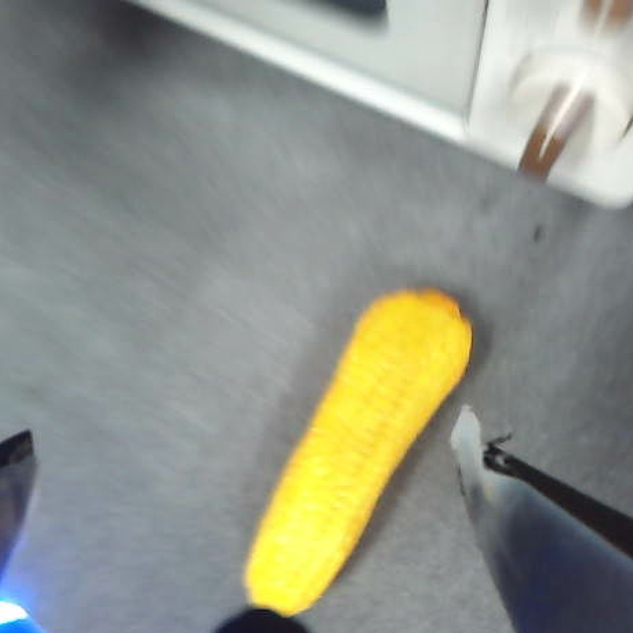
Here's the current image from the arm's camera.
Looking through the wrist camera, do I go up or down to face the oven at pixel [422, 54] head-on?
up
Looking through the wrist camera, do I go up or down to face the knob at pixel [566, 104] head-on?
up
For the oven at pixel [422, 54], what's the left/right correction for the gripper?
right by 0.06 m
Along the gripper's pointing direction, would the knob at pixel [566, 104] lie beyond a 0.033 m advance? Return a boolean.
true
Lateral shift needed to align the end effector with the knob at pixel [566, 104]?
right by 0.09 m
How far forward must the end effector still travel before its fingertips draw even with the oven at pixel [422, 54]?
0.12 m
